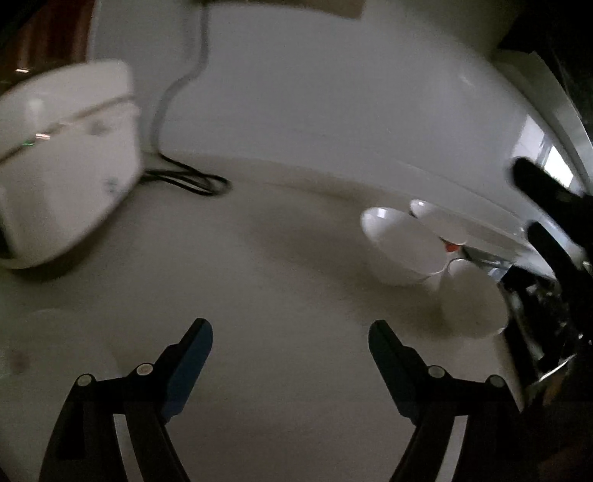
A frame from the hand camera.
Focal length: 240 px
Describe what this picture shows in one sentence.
A dim view over a pale countertop shows black gripper fingers in front, a white rounded appliance on the left, a dark coiled cord by the wall, and some white bowls or cups on the right.

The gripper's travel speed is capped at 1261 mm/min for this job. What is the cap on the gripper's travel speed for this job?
The travel speed is capped at 1261 mm/min.

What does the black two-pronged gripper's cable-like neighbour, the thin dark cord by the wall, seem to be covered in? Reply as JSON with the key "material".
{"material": "plastic or rubber"}

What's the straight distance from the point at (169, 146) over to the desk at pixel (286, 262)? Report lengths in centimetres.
Around 29.6 centimetres, point to point.

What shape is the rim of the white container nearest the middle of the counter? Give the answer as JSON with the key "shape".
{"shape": "round"}

